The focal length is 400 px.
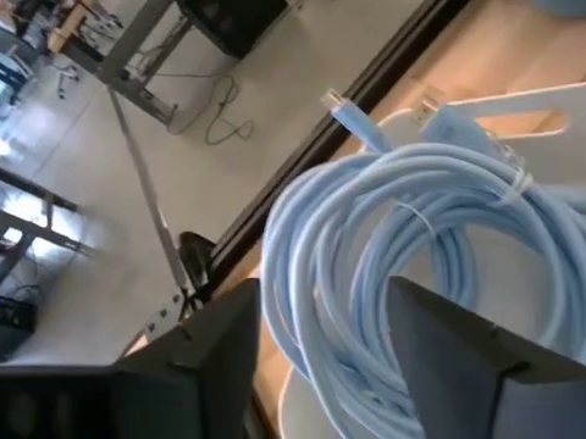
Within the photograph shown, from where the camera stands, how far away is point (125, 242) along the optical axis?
94.45 inches

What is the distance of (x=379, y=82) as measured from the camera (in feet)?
1.21

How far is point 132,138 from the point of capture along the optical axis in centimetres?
305.4

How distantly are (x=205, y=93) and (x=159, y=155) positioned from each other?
0.52 meters

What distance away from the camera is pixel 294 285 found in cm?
16.6

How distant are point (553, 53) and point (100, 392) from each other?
346 mm

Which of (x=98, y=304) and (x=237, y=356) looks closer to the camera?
(x=237, y=356)

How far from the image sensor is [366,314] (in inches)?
7.10

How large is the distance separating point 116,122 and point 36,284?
148.8 cm

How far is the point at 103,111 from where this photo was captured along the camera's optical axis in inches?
148.35

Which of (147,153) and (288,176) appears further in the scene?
(147,153)

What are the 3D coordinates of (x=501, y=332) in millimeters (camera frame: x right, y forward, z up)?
(38, 72, -20)

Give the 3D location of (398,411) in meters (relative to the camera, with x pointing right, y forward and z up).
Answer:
(0.045, 0.167, -0.082)

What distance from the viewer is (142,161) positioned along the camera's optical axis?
274.9 cm

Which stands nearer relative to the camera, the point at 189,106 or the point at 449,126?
the point at 449,126

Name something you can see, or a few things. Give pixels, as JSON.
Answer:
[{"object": "blue cable", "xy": [427, 232]}]

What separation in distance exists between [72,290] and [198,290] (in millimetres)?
2621

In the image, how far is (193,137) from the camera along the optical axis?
95.06 inches
